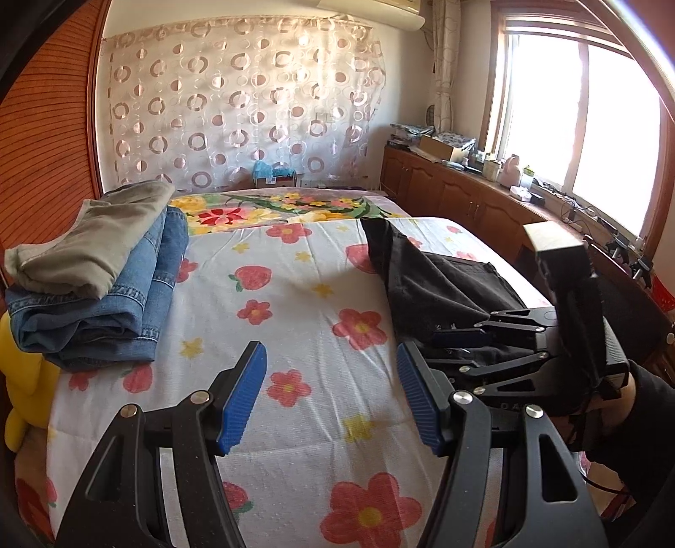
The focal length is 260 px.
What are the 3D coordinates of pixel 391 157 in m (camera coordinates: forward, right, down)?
(1.896, 0.491, -1.026)

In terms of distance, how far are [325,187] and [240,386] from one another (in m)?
2.038

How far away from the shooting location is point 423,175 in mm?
1634

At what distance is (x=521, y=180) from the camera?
45.72 inches

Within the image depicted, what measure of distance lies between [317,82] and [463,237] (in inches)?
68.69

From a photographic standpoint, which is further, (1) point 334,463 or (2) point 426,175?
(2) point 426,175

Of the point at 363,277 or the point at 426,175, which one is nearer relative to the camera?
the point at 363,277

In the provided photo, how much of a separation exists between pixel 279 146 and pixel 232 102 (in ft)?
1.643

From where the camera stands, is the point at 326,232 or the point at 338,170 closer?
the point at 326,232

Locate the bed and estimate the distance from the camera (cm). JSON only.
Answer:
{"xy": [295, 295], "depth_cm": 27.8}

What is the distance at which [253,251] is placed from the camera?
0.333 meters

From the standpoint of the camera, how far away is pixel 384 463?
0.149 metres

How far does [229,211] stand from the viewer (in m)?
1.036

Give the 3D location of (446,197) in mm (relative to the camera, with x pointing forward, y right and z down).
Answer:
(1489, 737, -557)

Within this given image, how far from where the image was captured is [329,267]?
0.324 meters

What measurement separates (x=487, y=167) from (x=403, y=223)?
1.438 meters

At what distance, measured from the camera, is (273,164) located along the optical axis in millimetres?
1775

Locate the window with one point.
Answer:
[582, 118]

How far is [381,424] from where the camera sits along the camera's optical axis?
0.174m
